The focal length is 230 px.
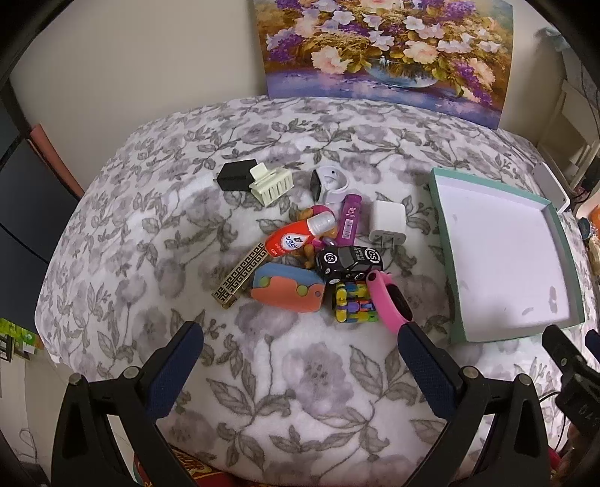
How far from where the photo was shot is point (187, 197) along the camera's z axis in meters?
0.33

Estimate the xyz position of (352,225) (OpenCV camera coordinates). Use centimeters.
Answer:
(6.1, -3.6, 25.6)

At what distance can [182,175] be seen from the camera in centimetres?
35.6

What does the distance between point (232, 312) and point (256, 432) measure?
130 mm

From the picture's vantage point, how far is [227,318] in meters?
0.23

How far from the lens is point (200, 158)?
0.37m

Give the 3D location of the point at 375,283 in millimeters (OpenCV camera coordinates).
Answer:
(66, 23, 189)

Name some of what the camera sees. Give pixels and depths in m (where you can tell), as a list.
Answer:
- colourful cube (350, 301): 0.195 m
- white charger (388, 221): 0.235 m
- black toy car (348, 260): 0.205 m
- black adapter (234, 174): 0.295 m
- red bottle (296, 233): 0.223 m
- pink watch band (386, 299)

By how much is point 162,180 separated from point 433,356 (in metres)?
0.46

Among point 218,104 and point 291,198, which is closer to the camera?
point 291,198

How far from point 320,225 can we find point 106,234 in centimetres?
40.0

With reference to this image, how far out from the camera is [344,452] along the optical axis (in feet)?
0.51

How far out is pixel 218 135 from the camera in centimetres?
40.5

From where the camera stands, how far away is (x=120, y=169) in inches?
16.82

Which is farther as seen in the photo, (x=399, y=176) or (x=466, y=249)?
(x=399, y=176)

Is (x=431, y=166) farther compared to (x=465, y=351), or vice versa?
(x=431, y=166)

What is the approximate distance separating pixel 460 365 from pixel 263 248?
0.823 feet

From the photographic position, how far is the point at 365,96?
0.42 metres
